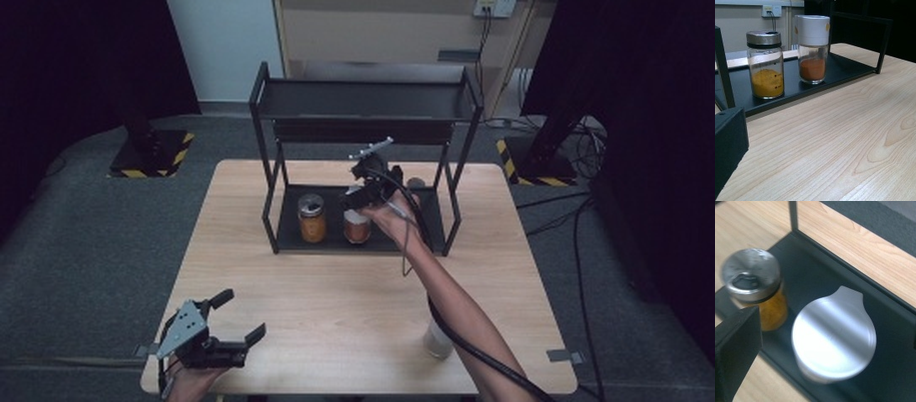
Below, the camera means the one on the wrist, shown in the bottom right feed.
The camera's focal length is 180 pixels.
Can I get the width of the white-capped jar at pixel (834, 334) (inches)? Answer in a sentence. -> The white-capped jar at pixel (834, 334) is roughly 3.5 in across.
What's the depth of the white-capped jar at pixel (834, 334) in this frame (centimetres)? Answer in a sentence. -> Relative to the camera, the white-capped jar at pixel (834, 334) sits at a depth of 19.4 cm.
